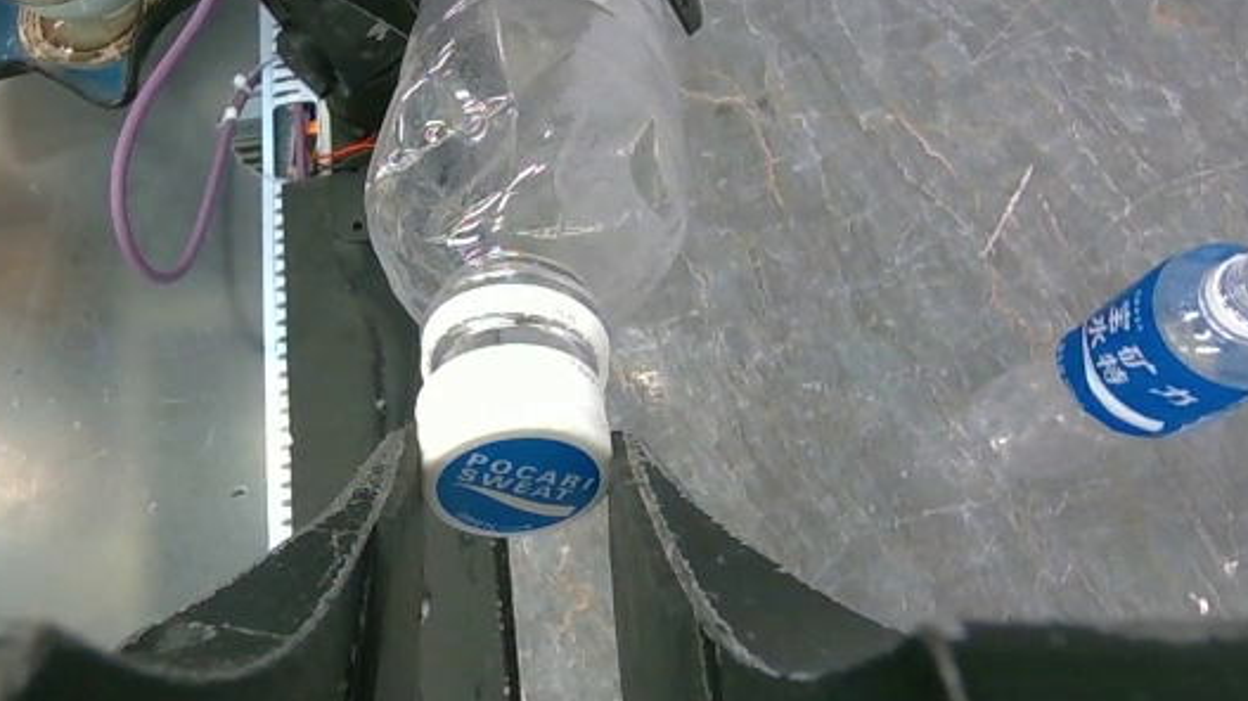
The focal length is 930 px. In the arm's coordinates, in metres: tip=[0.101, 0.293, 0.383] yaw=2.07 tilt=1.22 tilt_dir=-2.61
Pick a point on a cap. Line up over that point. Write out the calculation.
Cap: at (517, 446)
Where the gripper would land: (521, 457)
Error right in the image ≈ 0.002 m
Error up in the image ≈ -0.003 m
Image right, in the arm's axes = (cos(yaw), sin(yaw)) = (cos(2.07), sin(2.07)) = (-0.479, 0.878)
Image up, in the arm's axes = (-sin(yaw), cos(yaw)) = (-0.878, -0.479)
Move = error right × image right + error up × image up = 0.002 × (-0.479, 0.878) + (-0.003) × (-0.878, -0.479) = (0.002, 0.003) m
New position = tip + move = (0.101, 0.293) + (0.002, 0.003) = (0.103, 0.296) m
Distance to move = √(0.002² + 0.003²) = 0.004 m
Lined up to begin with (within 0.02 m)? 0.004 < 0.02, so yes
